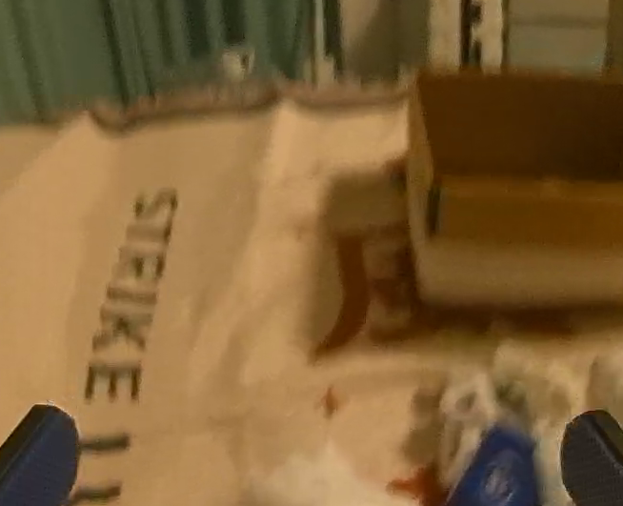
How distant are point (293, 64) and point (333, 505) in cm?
215.1

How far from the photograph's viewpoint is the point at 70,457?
99 millimetres

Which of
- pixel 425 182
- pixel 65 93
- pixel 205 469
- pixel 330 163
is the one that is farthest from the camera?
pixel 65 93

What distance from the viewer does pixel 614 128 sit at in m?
0.476

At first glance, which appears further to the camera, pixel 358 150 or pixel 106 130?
pixel 106 130

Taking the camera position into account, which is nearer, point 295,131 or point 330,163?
point 330,163

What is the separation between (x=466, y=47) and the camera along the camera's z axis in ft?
5.767

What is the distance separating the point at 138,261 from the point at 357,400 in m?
0.222

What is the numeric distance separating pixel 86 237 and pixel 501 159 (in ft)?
1.222

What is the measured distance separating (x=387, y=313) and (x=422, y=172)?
10.4 cm

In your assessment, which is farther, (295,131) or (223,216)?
(295,131)

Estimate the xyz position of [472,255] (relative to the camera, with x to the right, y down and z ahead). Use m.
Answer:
(0.098, 0.002, 0.352)

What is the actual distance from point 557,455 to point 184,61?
7.163 ft

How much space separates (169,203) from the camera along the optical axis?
0.523 m

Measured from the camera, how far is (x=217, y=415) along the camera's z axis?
0.347 meters

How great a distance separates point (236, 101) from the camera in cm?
66.1

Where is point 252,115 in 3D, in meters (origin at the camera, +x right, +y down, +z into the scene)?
(-0.064, -0.149, 0.629)

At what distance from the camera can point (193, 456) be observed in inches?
12.82

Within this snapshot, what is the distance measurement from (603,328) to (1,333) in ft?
1.425

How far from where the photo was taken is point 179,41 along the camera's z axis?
6.997 feet

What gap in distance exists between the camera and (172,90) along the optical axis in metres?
2.089

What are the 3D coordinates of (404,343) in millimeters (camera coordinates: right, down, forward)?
(61, 60, 382)

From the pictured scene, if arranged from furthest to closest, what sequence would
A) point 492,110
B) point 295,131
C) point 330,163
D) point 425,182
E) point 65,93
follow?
point 65,93, point 295,131, point 330,163, point 492,110, point 425,182
